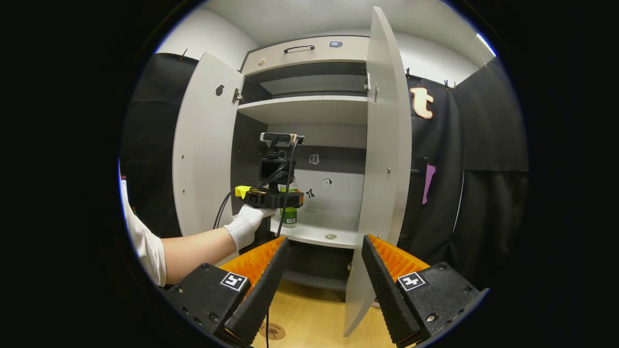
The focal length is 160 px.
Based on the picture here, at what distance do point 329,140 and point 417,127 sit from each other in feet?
2.034

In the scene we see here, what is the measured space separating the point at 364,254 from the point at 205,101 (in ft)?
1.759

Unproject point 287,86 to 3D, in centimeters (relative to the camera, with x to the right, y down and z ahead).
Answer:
(-9.9, -42.1, 58.3)

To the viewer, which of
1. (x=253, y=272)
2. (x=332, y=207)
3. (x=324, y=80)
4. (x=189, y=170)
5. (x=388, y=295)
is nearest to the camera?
(x=388, y=295)

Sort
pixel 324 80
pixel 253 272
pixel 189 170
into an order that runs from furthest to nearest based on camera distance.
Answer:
pixel 324 80 → pixel 189 170 → pixel 253 272

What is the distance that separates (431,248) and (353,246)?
34.36 inches

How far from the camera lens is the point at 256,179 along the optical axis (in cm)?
68.4

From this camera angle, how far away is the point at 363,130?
61.5cm

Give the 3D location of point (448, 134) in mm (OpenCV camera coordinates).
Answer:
(909, -327, 730)

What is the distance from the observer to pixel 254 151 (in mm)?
650

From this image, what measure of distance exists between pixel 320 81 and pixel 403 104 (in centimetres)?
49.4

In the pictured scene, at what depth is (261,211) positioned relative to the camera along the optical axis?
1.071 ft

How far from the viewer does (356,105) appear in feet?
1.250

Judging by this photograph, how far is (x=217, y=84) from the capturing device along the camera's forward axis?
360 millimetres

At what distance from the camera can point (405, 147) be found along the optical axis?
0.146 metres

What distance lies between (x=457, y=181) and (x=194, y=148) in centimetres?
135.0

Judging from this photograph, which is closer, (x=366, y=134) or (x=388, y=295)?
(x=388, y=295)

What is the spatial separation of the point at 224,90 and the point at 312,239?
0.615 m

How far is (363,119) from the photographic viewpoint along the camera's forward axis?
51.3 cm

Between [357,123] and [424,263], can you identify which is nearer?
[424,263]

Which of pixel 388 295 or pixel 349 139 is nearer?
pixel 388 295

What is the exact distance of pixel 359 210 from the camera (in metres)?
0.645

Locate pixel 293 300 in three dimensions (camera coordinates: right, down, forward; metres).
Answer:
(-0.078, 0.540, 0.422)
